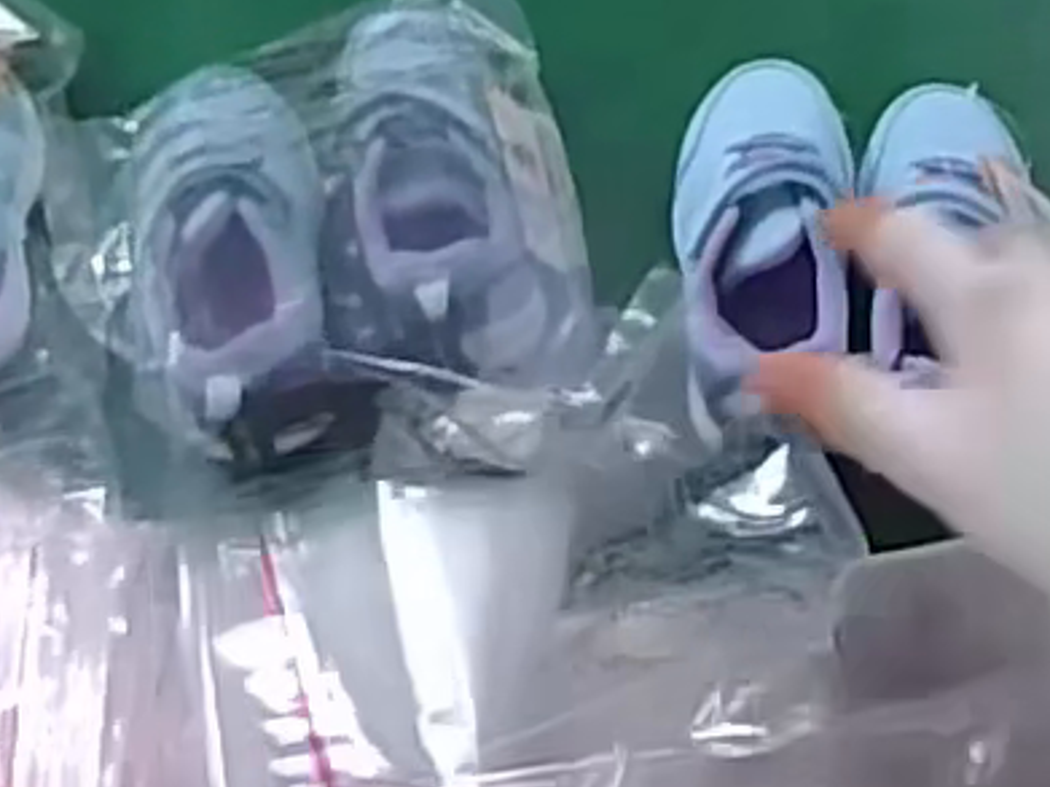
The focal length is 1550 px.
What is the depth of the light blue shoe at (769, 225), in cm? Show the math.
Edge pixels: (757, 59), (757, 434)
Physical size across the line of sight: about 14.8 cm
Apparent size = 434 - 59 = 375 px
Depth = focal length * physical size / apparent size = 1550 * 14.8 / 375 = 61.2 cm
